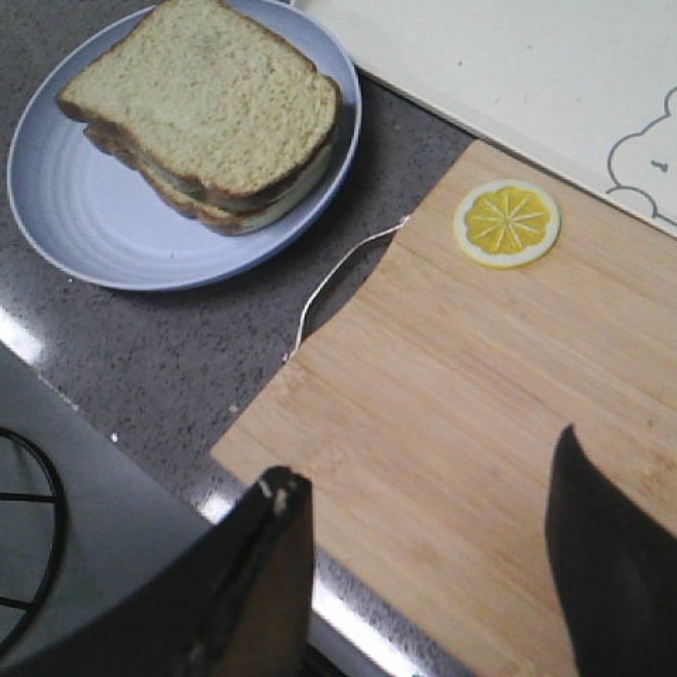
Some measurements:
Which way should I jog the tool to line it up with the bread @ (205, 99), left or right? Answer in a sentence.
Pretty sure it's left.

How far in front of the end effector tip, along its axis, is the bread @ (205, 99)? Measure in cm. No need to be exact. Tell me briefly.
Looks like 32 cm.

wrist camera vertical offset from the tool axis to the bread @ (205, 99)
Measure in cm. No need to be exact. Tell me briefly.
Around 5 cm up, I think.

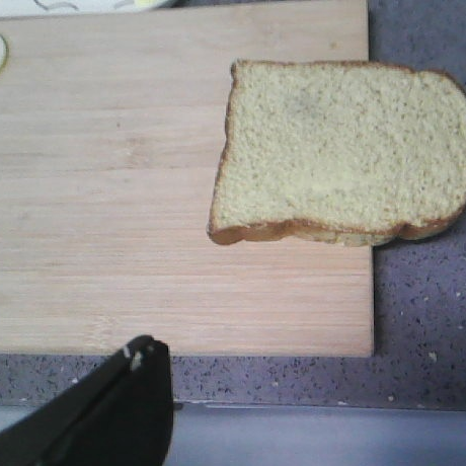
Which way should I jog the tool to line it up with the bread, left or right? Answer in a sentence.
Pretty sure it's right.

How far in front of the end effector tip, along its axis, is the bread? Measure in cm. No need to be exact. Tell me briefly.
Looks like 17 cm.

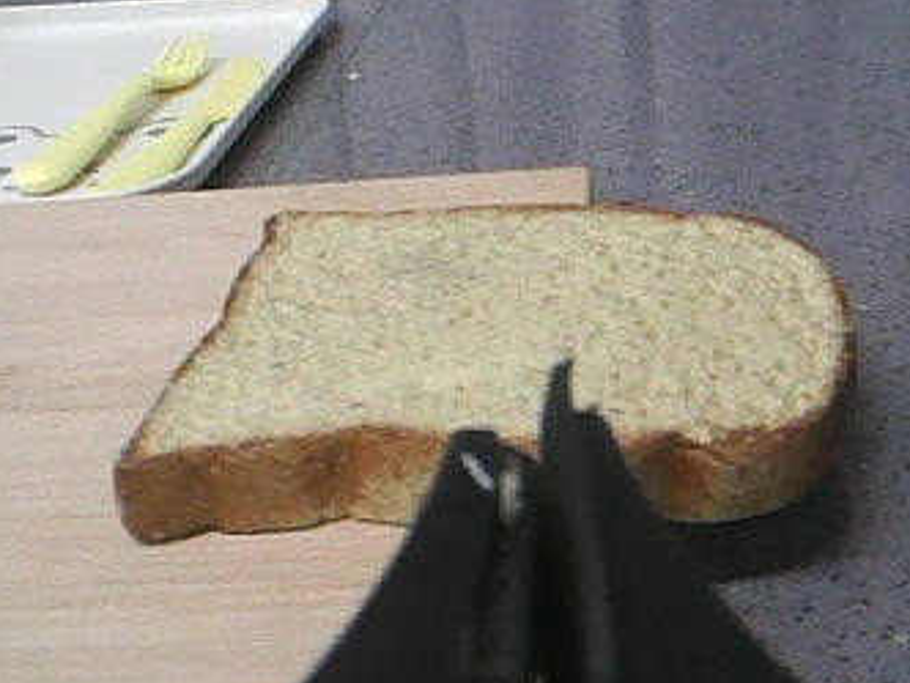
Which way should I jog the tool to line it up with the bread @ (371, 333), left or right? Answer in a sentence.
Pretty sure it's left.

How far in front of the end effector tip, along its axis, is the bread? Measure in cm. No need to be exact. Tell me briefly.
Looks like 16 cm.

